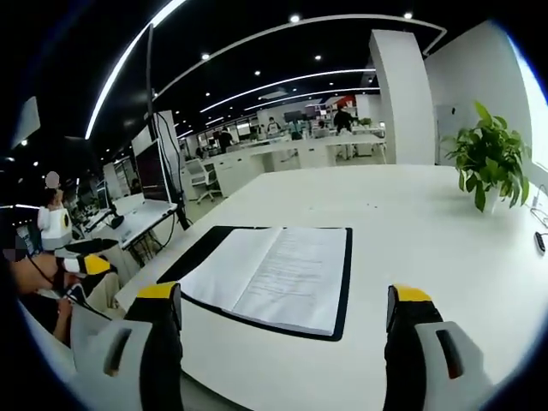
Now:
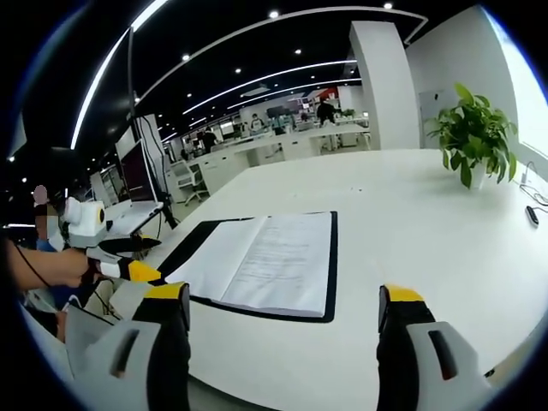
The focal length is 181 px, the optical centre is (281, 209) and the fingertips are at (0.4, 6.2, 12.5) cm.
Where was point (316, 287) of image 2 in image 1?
[327, 306]
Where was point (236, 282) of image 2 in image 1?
[249, 294]
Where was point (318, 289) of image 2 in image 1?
[329, 308]
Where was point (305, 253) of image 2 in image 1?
[318, 269]
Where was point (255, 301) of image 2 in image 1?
[267, 315]
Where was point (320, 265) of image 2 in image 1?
[333, 283]
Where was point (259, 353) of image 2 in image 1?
[267, 365]
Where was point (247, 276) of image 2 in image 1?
[260, 289]
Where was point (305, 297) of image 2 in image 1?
[316, 315]
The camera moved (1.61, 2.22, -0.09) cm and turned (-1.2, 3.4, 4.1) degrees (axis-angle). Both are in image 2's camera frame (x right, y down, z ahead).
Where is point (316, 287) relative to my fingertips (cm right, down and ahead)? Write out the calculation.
Same point in image 1: (327, 306)
Lens distortion: too large to triangulate
Depth by eye ≈ 27.3 cm
Right of the camera ≈ 5.8 cm
Down from the camera ≈ 12.8 cm
Offset = (right, down, depth) − fingertips = (5.8, 12.8, 27.3) − (0.4, 6.2, 12.5) = (5.4, 6.6, 14.8) cm
If I closed now, would that point be between the fingertips? no
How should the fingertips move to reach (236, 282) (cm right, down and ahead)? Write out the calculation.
Same point in image 1: (249, 294)
Lens distortion: too large to triangulate
Depth by eye ≈ 32.6 cm
Right of the camera ≈ -8.7 cm
Down from the camera ≈ 14.4 cm
Offset = (right, down, depth) − fingertips = (-8.7, 14.4, 32.6) − (0.4, 6.2, 12.5) = (-9.1, 8.2, 20.1) cm
If I closed now, would that point be between the fingertips? no
